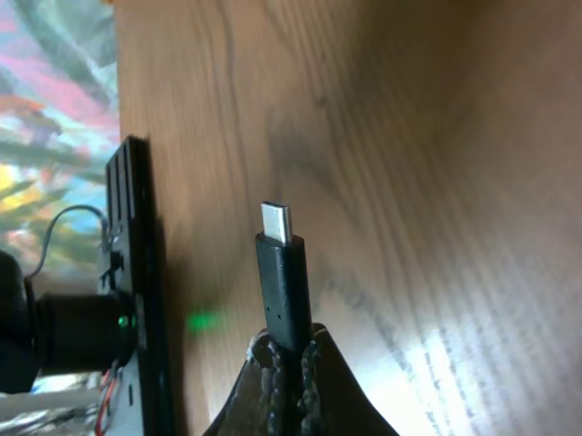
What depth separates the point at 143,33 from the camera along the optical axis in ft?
1.615

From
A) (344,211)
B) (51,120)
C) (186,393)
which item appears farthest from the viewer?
(51,120)

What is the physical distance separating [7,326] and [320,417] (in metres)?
0.261

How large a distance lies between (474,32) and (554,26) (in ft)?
0.110

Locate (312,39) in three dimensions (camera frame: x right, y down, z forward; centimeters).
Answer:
(1.4, -12.1, 26.6)

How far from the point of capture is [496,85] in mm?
176

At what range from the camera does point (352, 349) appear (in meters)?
0.203

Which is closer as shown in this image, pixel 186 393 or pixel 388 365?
pixel 388 365

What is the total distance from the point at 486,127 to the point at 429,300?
3.21 inches

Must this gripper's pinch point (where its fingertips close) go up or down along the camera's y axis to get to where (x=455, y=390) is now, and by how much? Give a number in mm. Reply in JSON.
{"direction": "down", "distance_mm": 38}

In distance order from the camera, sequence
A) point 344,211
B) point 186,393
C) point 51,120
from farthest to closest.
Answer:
1. point 51,120
2. point 186,393
3. point 344,211

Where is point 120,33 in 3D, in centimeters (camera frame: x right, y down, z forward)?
(-24.5, -26.6, 55.4)

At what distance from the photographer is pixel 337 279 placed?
8.55 inches

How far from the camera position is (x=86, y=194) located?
3.495ft

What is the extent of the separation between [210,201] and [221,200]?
16mm

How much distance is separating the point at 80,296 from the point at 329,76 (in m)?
0.246

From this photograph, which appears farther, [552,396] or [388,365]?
[388,365]

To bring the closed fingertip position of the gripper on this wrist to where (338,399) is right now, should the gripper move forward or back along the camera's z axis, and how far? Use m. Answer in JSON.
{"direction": "back", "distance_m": 0.032}

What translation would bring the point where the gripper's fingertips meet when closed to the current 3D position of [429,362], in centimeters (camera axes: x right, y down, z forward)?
(6.4, 3.0, 8.0)

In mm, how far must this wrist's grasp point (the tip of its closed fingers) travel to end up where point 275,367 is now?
15

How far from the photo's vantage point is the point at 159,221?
37.3 cm

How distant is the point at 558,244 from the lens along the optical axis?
15.0cm

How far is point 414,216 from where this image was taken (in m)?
0.193

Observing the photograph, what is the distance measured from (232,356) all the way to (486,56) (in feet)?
0.754

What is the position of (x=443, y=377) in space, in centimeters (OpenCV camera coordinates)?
(6.5, 6.9, 17.0)

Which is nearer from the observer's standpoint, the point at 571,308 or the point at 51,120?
the point at 571,308

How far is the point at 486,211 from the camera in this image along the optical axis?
17.0 cm
